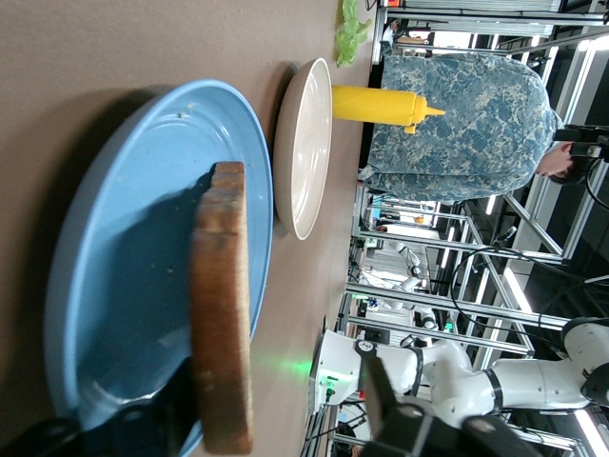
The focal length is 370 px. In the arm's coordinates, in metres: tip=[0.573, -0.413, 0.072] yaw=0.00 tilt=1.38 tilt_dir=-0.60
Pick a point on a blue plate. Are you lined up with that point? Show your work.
Blue plate: pixel (117, 327)
Where the gripper would land, going straight down: (134, 340)
Offset right in the picture: about -0.005 m
Offset up in the picture: about 0.017 m
Picture right, in the arm's axes = (cos(yaw), sin(yaw)) = (cos(0.00), sin(0.00)) = (1.000, 0.000)
Picture up, in the arm's axes = (-sin(yaw), cos(yaw)) = (0.000, 1.000)
Move = offset right * picture right + offset up * picture up = -0.005 * (1.000, 0.000) + 0.017 * (0.000, 1.000) = (-0.005, 0.017) m
New position = tip + move = (0.573, -0.413) + (-0.005, 0.017) = (0.568, -0.396) m
Distance to move = sqrt((-0.005)^2 + 0.017^2) = 0.018 m
Lined up (within 0.02 m)? 0.018 < 0.02, so yes
